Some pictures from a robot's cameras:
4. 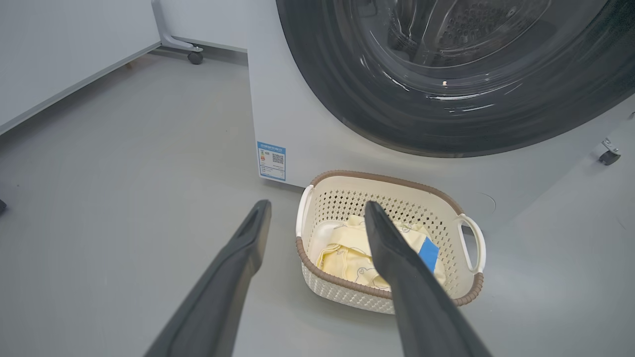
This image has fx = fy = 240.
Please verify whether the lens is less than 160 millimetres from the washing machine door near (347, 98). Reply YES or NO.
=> NO.
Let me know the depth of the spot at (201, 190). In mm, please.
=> Approx. 586 millimetres.
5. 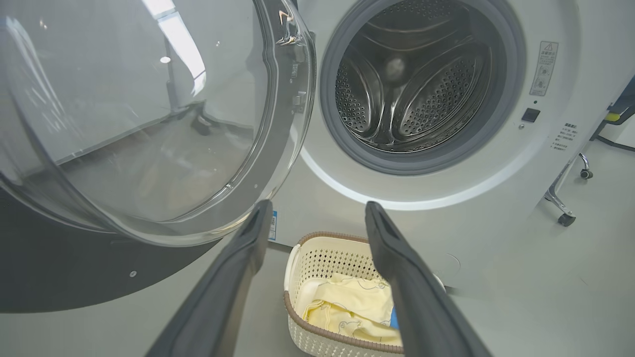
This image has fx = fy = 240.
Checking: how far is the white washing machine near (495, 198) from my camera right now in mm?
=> Approx. 458 millimetres.
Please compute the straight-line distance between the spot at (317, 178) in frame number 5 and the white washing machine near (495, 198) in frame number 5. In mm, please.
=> Approx. 348 millimetres.
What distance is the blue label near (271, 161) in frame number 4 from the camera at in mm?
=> Approx. 549 millimetres.
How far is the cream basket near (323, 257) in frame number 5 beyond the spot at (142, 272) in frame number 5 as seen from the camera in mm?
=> Approx. 303 millimetres.
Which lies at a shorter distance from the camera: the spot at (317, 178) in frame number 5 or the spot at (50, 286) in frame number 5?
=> The spot at (50, 286) in frame number 5.
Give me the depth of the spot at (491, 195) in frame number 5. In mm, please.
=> Approx. 456 millimetres.
